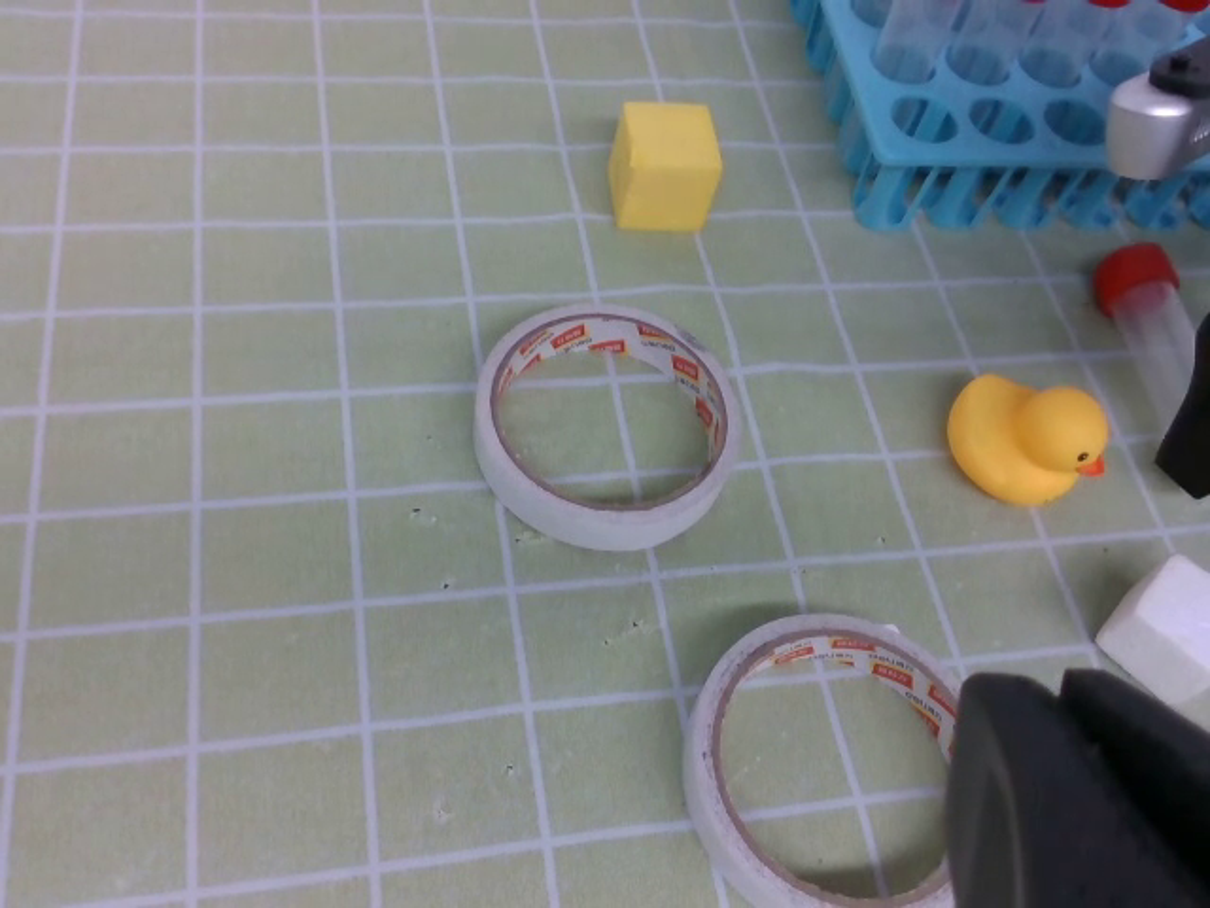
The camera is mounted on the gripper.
Is it a mistake to try to cover the small yellow cube at (666, 161) with a cloth cut exactly to the outline of the tape roll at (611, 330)?
=> no
To find the cap at (1140, 263) in a copy of this photo flipped top-to-bottom, should you look on the right or left?
=> right
If the photo is rotated 180 degrees, on which side of the cap at (1140, 263) does the tape roll appear, right or left?
=> right
Would the claim that the small yellow cube at (666, 161) is larger than the tape roll be incorrect for the real objects?
=> yes
